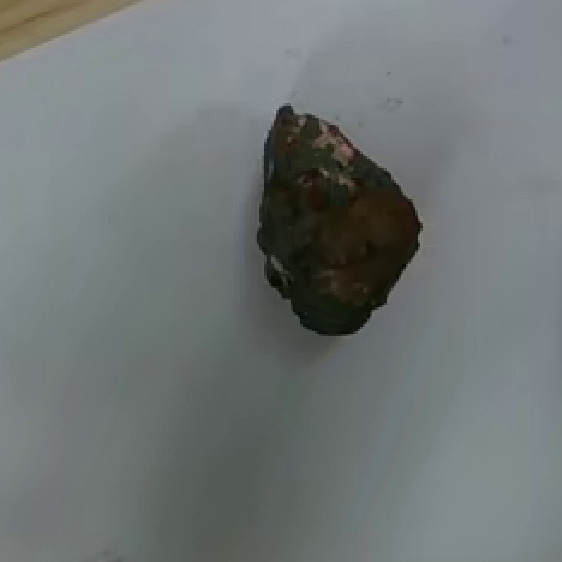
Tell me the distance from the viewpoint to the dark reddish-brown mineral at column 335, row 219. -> Somewhere near 4.2 inches.
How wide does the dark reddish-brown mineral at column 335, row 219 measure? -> Roughly 0.8 inches.
